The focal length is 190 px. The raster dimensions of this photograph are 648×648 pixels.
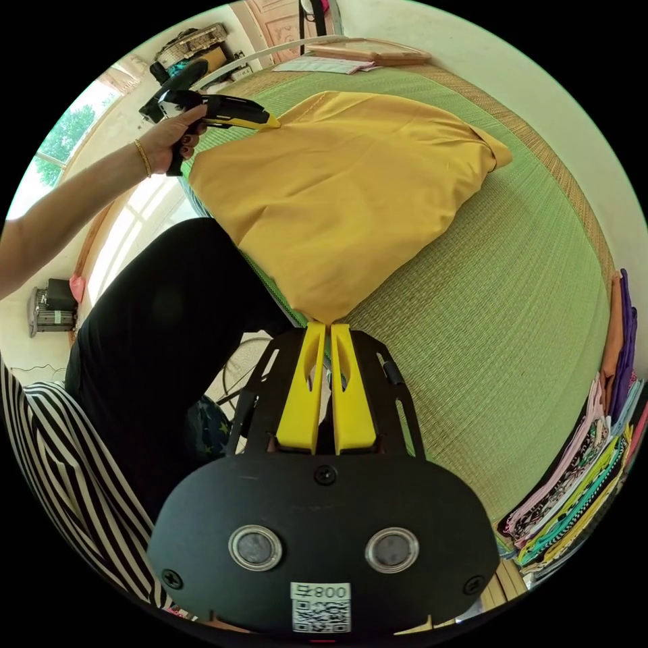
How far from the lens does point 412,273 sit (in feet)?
0.66

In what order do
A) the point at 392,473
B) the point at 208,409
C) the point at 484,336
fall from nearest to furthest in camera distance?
the point at 392,473
the point at 484,336
the point at 208,409

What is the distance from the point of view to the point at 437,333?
0.20 meters

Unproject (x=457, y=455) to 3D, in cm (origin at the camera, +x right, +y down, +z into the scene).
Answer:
(17.8, 17.1, 18.8)

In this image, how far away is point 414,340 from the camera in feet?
0.65

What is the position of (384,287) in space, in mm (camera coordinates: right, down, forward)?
(64, -47, 203)

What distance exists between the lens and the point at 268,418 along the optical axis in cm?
6.5

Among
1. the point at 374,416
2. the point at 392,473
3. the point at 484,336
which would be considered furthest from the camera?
the point at 484,336

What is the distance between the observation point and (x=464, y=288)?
19.5cm

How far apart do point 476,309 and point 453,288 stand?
41mm

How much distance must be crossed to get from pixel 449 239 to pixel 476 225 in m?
0.06

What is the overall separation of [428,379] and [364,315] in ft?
0.34

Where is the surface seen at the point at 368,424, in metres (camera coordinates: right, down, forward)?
(0.015, 0.035, 0.064)

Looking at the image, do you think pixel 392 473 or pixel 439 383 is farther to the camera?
pixel 439 383

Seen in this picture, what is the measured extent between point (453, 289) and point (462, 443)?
203 millimetres

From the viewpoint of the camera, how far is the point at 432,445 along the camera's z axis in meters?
0.19

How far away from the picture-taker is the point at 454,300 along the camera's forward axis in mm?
196

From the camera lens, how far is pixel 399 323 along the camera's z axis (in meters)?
0.20

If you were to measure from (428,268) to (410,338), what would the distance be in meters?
0.09

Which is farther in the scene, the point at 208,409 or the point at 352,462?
the point at 208,409

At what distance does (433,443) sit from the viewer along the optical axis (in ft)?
0.63

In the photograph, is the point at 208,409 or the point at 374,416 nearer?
the point at 374,416

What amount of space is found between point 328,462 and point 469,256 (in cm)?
27.2
